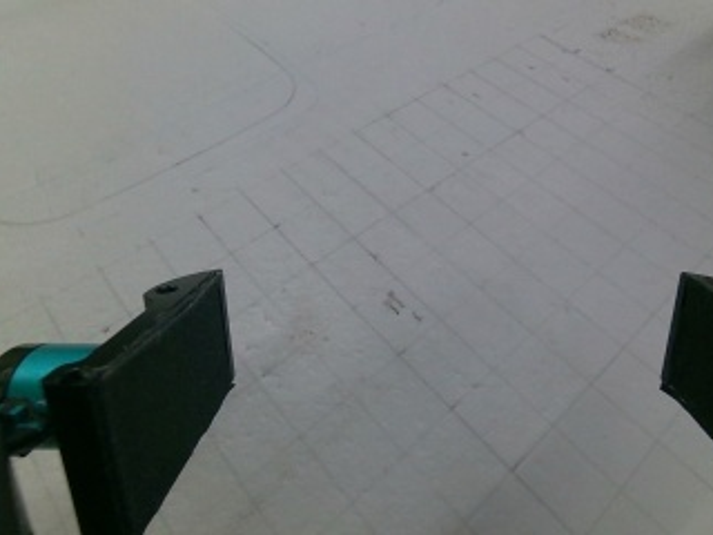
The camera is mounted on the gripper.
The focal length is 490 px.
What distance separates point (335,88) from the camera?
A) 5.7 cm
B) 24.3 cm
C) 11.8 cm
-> B
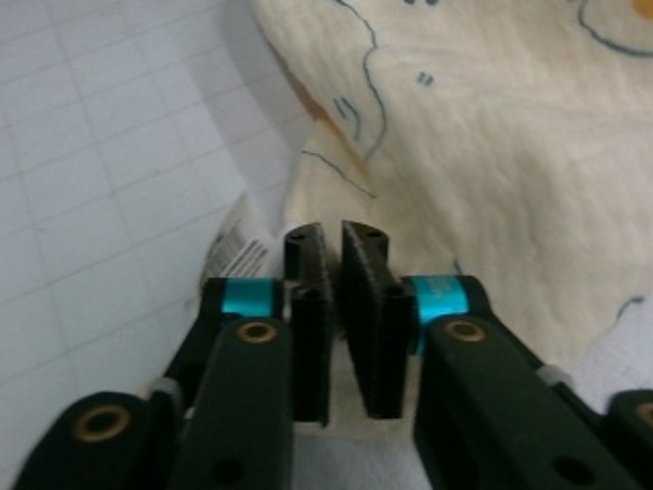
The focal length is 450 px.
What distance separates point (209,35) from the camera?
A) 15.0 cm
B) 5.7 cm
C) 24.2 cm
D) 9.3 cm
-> A
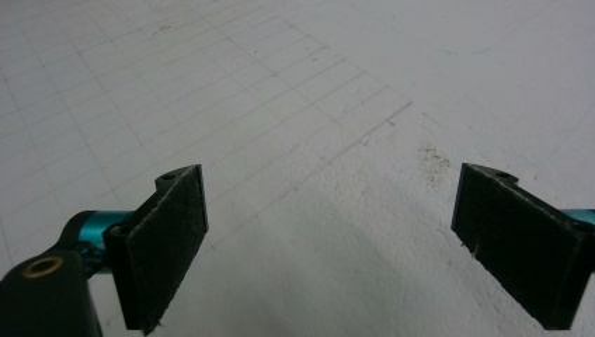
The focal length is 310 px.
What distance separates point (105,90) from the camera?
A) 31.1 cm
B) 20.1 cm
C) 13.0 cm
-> B
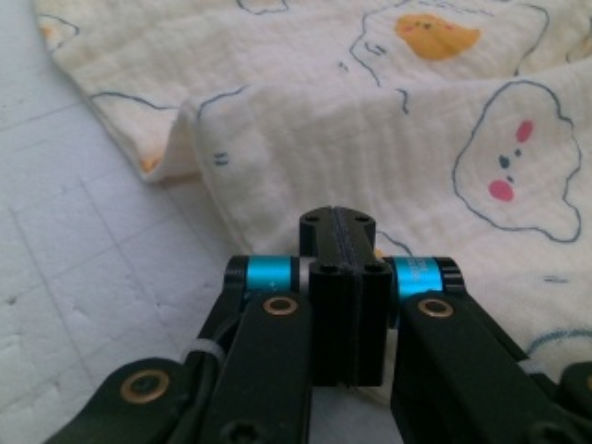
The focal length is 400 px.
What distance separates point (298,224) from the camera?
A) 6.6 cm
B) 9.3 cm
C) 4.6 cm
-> B
